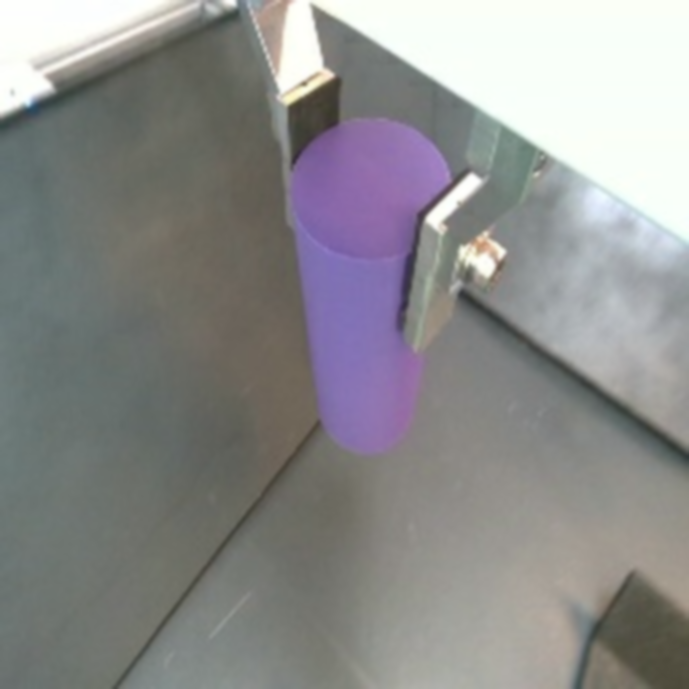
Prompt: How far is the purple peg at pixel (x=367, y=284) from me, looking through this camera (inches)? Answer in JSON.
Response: {"estimate_in": 5.1}

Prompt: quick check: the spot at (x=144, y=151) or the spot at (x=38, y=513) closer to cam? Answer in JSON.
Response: {"estimate": "spot at (x=38, y=513)"}

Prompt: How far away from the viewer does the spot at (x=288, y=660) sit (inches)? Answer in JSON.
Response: {"estimate_in": 9.8}

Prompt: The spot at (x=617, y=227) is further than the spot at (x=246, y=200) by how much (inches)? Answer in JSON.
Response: {"estimate_in": 2.3}

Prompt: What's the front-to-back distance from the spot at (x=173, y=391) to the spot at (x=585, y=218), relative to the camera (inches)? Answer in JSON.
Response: {"estimate_in": 3.9}

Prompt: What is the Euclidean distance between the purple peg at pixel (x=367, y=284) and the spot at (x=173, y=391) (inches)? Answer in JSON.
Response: {"estimate_in": 6.6}

